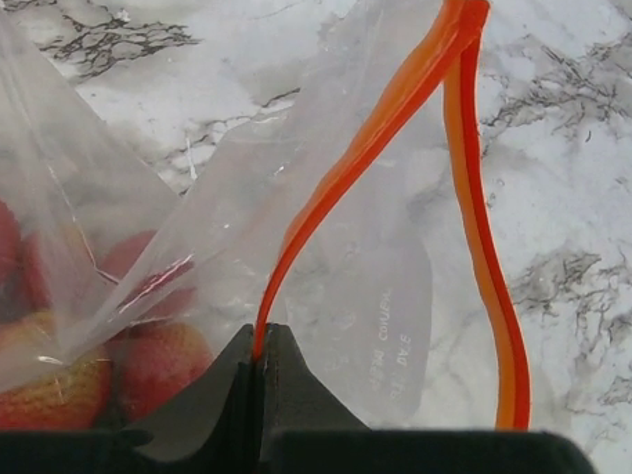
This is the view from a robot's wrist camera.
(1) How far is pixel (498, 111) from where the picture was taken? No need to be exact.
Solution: 0.37 m
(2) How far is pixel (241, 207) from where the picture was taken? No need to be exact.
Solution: 0.29 m
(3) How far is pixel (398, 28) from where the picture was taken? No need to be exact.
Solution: 0.33 m
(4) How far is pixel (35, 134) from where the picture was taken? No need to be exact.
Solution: 0.23 m
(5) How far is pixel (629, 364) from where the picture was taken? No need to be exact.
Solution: 0.39 m
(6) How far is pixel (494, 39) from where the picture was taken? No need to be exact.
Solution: 0.38 m
